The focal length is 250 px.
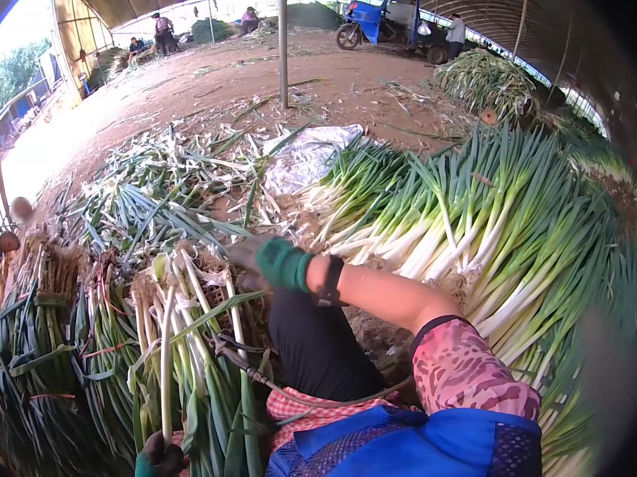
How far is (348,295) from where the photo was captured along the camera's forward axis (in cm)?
36.8

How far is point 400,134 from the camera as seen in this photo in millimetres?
1648

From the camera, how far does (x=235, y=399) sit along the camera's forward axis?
1.511ft

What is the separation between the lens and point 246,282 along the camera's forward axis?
425 mm

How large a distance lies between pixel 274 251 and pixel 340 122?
5.059 ft

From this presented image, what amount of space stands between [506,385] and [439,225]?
0.685 m

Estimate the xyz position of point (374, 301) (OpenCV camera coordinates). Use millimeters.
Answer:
(85, 94, 357)

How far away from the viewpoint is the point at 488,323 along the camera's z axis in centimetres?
52.1

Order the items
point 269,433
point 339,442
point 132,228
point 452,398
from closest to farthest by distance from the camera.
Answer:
point 452,398, point 339,442, point 269,433, point 132,228

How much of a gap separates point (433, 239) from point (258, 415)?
69.7cm

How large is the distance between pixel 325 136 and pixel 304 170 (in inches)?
15.40

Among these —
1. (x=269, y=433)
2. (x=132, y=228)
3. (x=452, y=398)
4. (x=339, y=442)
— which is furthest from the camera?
(x=132, y=228)

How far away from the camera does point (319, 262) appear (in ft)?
1.272

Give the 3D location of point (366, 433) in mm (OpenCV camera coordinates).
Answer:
(66, 245, 232)

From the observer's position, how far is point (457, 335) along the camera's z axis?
0.781 ft

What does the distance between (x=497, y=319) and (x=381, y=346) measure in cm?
40.5

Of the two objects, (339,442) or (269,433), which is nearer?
(339,442)

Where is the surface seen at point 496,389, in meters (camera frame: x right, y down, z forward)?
(0.148, 0.120, 0.130)

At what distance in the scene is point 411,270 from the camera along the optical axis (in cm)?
68.0

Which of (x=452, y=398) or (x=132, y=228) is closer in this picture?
(x=452, y=398)

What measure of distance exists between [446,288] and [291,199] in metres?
0.829

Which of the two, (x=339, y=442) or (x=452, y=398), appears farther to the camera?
(x=339, y=442)

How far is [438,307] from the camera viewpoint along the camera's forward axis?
12.12 inches
